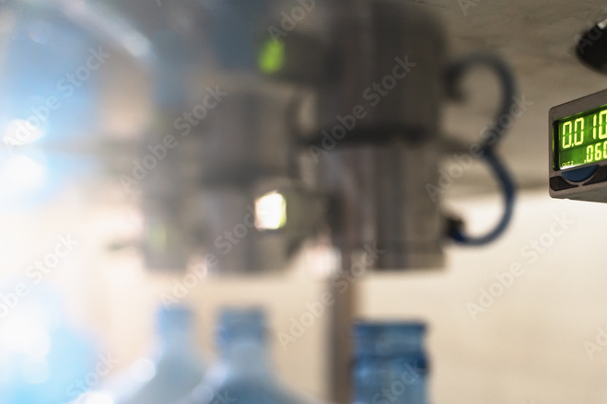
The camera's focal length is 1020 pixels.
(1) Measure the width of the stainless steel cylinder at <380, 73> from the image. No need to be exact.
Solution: 10 cm
